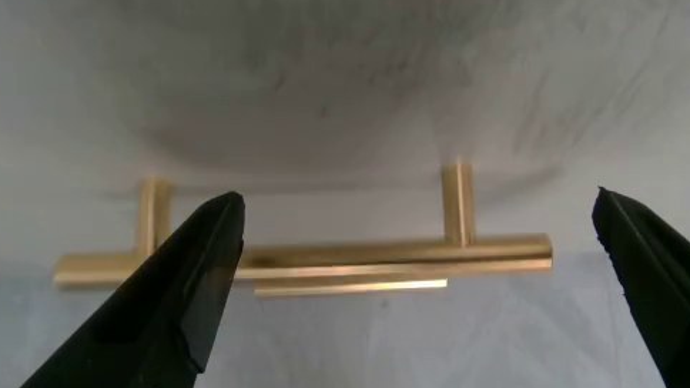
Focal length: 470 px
Give the depth of pixel <492, 338> relative to the camera. Use cm. Digits only. 55
Looking at this photo, is pixel <391, 358> farther from the camera than pixel <312, 80>? (yes/no) Yes
What's the distance from my viewpoint to pixel <528, 311>? Use cm. Digits only. 56
Give me the direct distance from pixel <528, 311> to pixel <489, 364>. Use cm. Digits only. 8
Pixel <489, 364> is how far from the camera? Use cm. Digits only. 54
I want to know how far pixel <238, 364> is from the camera. Use cm. Digits only. 56
